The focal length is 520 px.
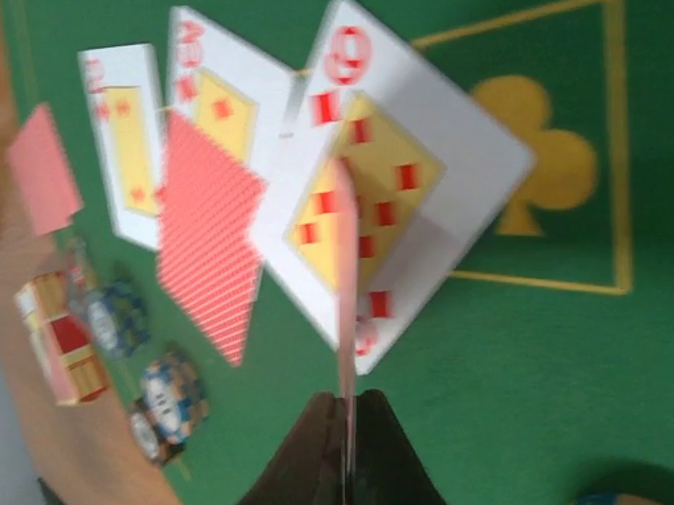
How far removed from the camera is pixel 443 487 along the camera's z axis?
0.150m

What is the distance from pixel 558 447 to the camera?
4.69 inches

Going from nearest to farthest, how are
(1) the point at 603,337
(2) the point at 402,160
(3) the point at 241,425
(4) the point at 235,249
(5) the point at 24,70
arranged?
(1) the point at 603,337 → (2) the point at 402,160 → (4) the point at 235,249 → (3) the point at 241,425 → (5) the point at 24,70

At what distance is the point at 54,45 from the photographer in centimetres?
25.6

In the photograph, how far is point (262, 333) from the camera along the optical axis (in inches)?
7.70

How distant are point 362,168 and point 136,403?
0.214m

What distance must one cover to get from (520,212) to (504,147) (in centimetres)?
1.4

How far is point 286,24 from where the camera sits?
0.461 ft

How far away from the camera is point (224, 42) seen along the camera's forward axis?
16.1cm

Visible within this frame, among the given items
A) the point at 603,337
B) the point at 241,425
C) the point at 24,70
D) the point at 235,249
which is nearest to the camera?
the point at 603,337

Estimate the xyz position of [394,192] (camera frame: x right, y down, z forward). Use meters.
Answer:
(0.015, -0.015, 0.131)

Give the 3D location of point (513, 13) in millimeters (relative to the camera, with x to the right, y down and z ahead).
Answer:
(34, -46, 97)

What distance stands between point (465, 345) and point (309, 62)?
8.5 cm

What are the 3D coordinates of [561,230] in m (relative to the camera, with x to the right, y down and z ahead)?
(0.045, -0.004, 0.103)

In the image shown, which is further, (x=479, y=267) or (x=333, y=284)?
(x=333, y=284)

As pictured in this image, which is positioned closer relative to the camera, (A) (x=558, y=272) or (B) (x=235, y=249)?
(A) (x=558, y=272)

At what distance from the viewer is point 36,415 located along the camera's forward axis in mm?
589

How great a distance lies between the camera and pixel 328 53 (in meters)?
0.132

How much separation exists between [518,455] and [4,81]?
1.209ft

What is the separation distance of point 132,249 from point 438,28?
19.8 cm

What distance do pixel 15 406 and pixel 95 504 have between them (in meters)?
0.258

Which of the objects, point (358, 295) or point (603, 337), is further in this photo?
point (358, 295)

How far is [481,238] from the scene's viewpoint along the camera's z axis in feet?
0.384
